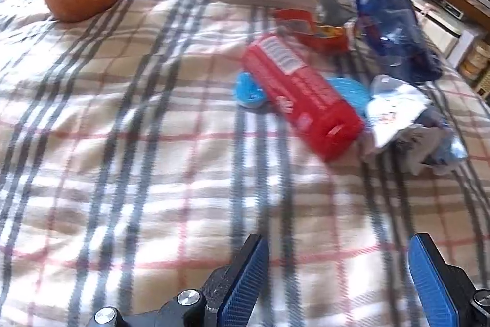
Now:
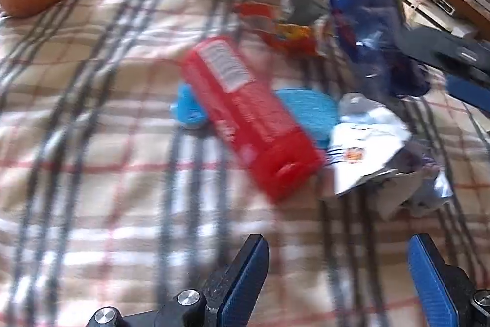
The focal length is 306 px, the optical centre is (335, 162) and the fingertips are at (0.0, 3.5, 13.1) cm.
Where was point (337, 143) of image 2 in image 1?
[372, 114]
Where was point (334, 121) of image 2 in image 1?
[367, 100]
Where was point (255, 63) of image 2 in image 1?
[302, 56]
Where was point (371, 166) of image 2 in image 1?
[402, 124]
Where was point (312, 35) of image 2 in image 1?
[345, 34]
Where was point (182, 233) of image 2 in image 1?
[252, 183]
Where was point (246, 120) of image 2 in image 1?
[304, 94]
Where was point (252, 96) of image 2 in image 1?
[306, 77]
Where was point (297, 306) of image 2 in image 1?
[348, 242]
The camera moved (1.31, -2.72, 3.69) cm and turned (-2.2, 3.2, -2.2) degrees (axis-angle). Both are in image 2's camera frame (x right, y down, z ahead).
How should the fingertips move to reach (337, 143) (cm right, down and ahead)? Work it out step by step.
In image 1: (372, 114)
Lens distortion: small
Without the rotation = (372, 114) rotated by (2.2, -3.2, 2.2) degrees = (357, 103)
Shift in y = 103 − 143 = -40 px
Pixels from centre = 103 − 162 = -59 px
Depth = (focal length × move down − pixels from centre × move ahead) / shift = (306 × (-2.72) − (-59) × 3.69) / (-40) = (-832.32 − (-217.71)) / (-40) = -614.61 / (-40) = 15.4 cm
Right of the camera = (x − centre x) × depth / focal length = (337 − 335) × 15.4 / 306 = 0.1 cm
Down from the camera = (y − centre y) × depth / focal length = (143 − 162) × 15.4 / 306 = -1.0 cm
Offset = (right, down, depth) − fingertips = (0.1, -1.0, 15.4) − (0.0, 3.5, 13.1) = (0.1, -4.5, 2.3) cm
Between the fingers? no
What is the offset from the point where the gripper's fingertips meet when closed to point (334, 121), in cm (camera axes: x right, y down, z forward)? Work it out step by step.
In image 1: (367, 100)
Lens distortion: small
Without the rotation = (367, 100) rotated by (2.2, -3.2, 2.2) degrees = (353, 89)
Shift in y = 89 − 121 = -32 px
Pixels from centre = 89 − 162 = -73 px
Depth = (focal length × move down − pixels from centre × move ahead) / shift = (306 × (-2.72) − (-73) × 3.69) / (-32) = (-832.32 − (-269.37)) / (-32) = -562.95 / (-32) = 17.6 cm
Right of the camera = (x − centre x) × depth / focal length = (334 − 335) × 17.6 / 306 = -0.1 cm
Down from the camera = (y − centre y) × depth / focal length = (121 − 162) × 17.6 / 306 = -2.4 cm
Offset = (right, down, depth) − fingertips = (-0.1, -2.4, 17.6) − (0.0, 3.5, 13.1) = (-0.1, -5.9, 4.5) cm
Between the fingers? no
